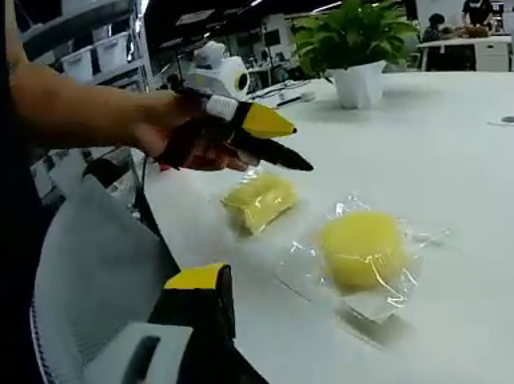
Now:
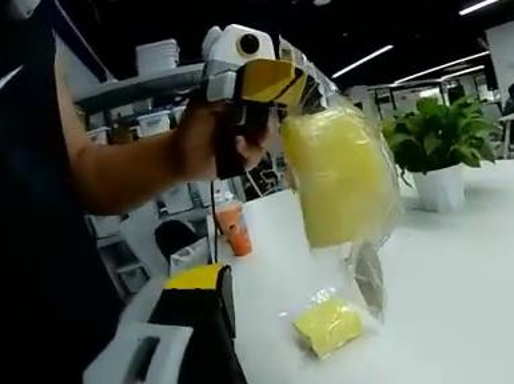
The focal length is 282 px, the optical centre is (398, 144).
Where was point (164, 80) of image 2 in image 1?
[87, 15]
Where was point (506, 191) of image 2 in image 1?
[425, 93]
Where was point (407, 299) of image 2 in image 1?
[335, 173]
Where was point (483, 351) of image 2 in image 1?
[417, 206]
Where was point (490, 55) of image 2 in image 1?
out of view
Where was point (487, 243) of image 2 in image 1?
[408, 127]
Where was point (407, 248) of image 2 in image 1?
[330, 137]
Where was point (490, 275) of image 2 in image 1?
[414, 149]
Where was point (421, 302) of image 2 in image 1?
[348, 173]
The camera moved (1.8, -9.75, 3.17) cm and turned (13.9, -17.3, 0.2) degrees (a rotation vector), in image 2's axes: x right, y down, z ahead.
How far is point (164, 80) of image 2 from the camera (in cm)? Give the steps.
Same point in image 1: (87, 15)
Lens distortion: too large to triangulate
Depth by eye ≈ 161.2 cm
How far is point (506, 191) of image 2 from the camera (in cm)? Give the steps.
Same point in image 1: (425, 93)
Lens distortion: too large to triangulate
Depth by eye ≈ 81.1 cm
